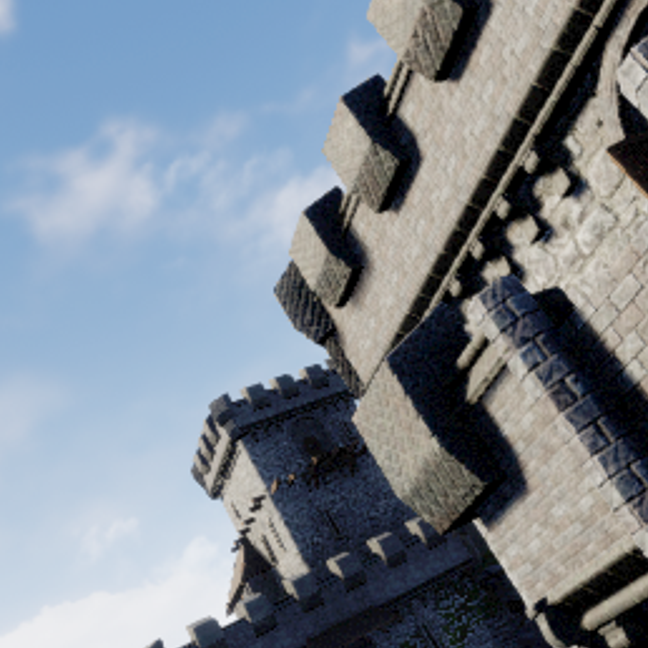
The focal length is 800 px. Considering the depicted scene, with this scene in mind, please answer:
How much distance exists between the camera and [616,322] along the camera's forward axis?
7339mm

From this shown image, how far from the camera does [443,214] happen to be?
1392 centimetres

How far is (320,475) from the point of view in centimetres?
5723

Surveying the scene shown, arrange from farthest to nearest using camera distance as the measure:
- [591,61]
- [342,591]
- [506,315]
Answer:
[342,591] → [591,61] → [506,315]

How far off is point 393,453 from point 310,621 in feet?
126

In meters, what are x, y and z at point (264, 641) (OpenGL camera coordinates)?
(-3.10, -17.29, -43.65)

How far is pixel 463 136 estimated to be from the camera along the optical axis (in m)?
13.0

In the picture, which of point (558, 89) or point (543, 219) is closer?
point (558, 89)

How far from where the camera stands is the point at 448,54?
491 inches

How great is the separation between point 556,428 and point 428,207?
731cm

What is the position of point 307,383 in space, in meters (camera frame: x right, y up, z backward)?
(-1.09, -4.52, -61.29)

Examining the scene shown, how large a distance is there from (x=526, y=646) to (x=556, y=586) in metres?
43.3

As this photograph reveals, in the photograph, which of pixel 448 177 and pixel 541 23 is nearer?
pixel 541 23

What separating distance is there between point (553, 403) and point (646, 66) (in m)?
3.15

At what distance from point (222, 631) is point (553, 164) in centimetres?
3736

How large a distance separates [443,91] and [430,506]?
7.07 meters

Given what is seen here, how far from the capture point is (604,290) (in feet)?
24.2

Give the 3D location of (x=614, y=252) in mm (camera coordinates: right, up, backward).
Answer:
(4190, 1023, -11452)

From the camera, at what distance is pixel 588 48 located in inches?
418

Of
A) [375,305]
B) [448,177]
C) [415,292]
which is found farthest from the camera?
[375,305]

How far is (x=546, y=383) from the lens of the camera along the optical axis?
7613mm

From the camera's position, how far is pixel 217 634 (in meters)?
42.8

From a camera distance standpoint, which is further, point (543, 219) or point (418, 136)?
point (418, 136)
